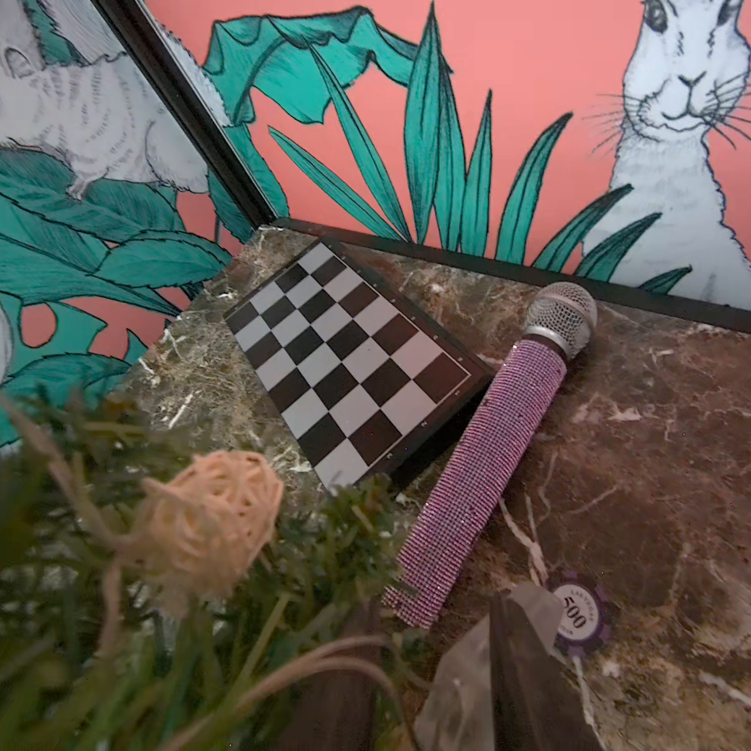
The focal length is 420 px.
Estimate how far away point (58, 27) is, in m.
0.420
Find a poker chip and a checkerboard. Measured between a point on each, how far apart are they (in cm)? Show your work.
Poker chip: pixel (586, 627), depth ≈ 23.0 cm
Checkerboard: pixel (365, 373), depth ≈ 34.1 cm
Difference in the image plane ≈ 19.1 cm
Depth difference = 34.1 - 23.0 = 11.1 cm
Total distance = sqrt(difference in the image plane^2 + depth difference^2) = sqrt(19.1^2 + 11.1^2) = 22.1 cm
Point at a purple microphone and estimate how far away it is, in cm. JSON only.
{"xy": [561, 316], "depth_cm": 28.9}
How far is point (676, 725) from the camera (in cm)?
20.0
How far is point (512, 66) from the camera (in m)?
0.290
